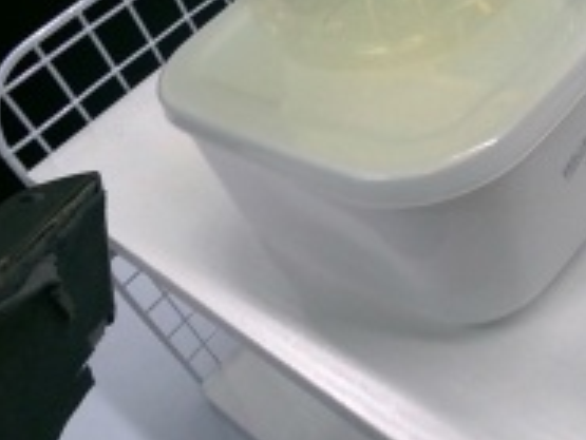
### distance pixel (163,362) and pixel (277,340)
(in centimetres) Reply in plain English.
The segment joining pixel (163,362) and pixel (277,340) has a length of 31.6 cm.

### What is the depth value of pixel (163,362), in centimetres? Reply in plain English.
The estimated depth of pixel (163,362) from the camera is 50.3 cm.

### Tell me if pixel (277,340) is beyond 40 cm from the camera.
Nope.

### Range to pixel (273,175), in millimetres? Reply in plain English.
From the viewpoint of this photo, pixel (273,175) is 179 mm away.

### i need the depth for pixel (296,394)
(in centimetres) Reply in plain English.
Pixel (296,394) sits 42.0 cm from the camera.

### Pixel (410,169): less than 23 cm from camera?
Yep.

